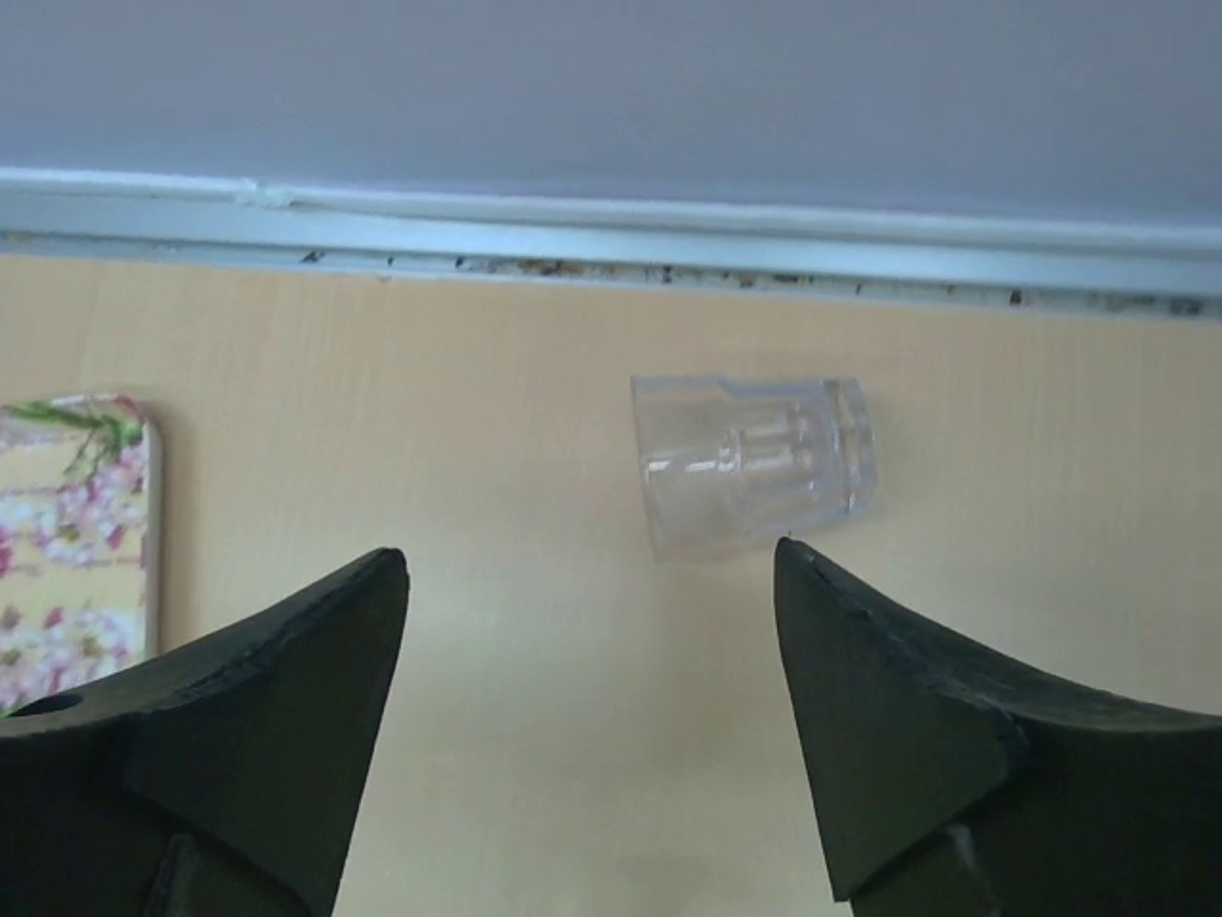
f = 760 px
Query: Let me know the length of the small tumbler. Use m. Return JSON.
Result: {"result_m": 0.086}
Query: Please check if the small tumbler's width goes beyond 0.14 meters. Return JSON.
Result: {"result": false}
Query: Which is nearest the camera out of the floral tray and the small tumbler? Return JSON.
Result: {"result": "small tumbler"}
